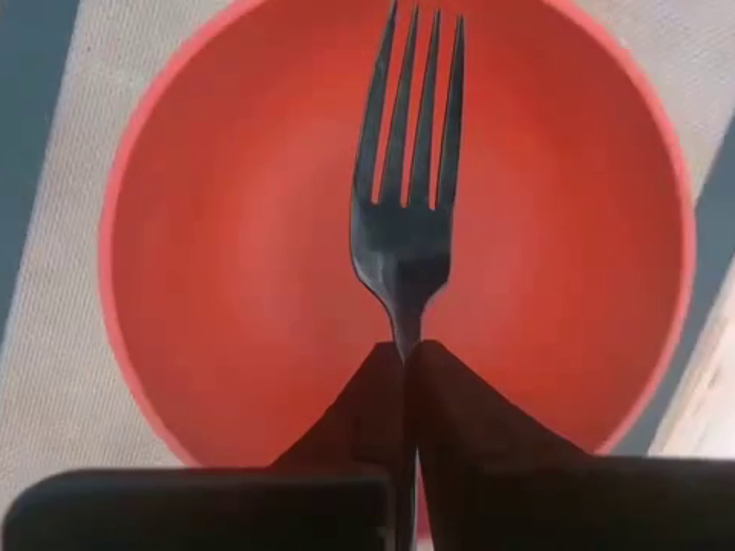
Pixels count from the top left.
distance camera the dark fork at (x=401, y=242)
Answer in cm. 11.7 cm
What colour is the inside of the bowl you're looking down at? Red
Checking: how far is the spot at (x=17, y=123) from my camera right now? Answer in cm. 17.2 cm
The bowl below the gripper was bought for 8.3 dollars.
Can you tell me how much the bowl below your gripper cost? The bowl cost 8.3 dollars.
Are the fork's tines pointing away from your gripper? Yes, they point away.
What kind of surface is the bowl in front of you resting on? The bowl is resting on a pale beige, woven-looking cloth or mat.
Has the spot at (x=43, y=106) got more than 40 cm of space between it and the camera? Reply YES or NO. NO
